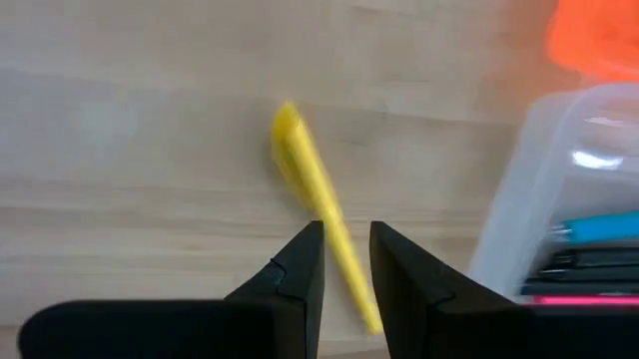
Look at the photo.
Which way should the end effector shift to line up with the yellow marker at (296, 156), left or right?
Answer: left
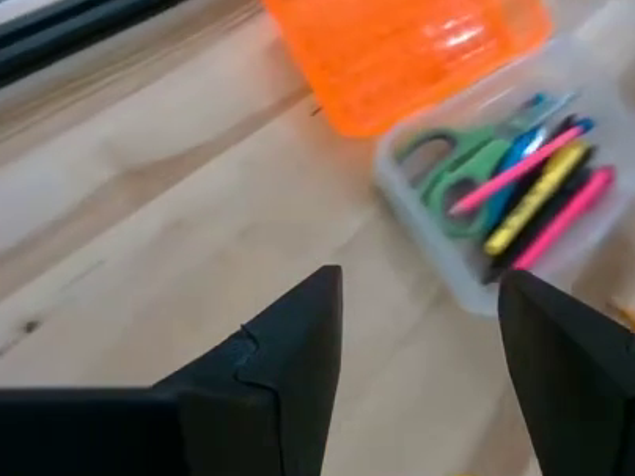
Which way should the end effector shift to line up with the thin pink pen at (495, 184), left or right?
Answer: right
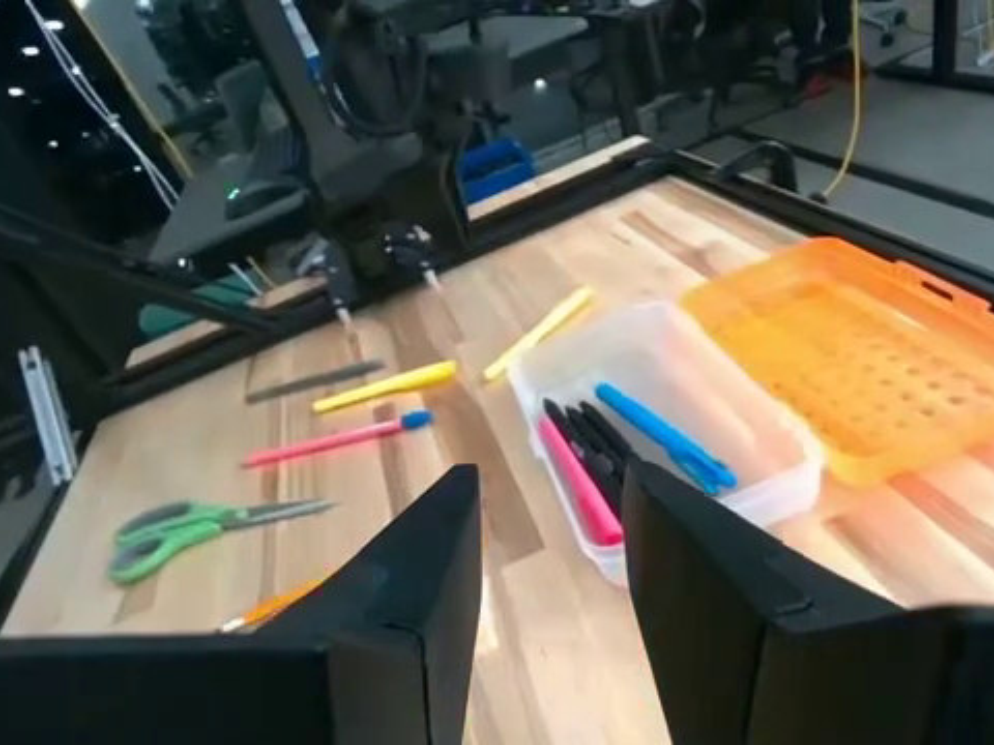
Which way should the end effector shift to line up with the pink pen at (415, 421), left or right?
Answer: left
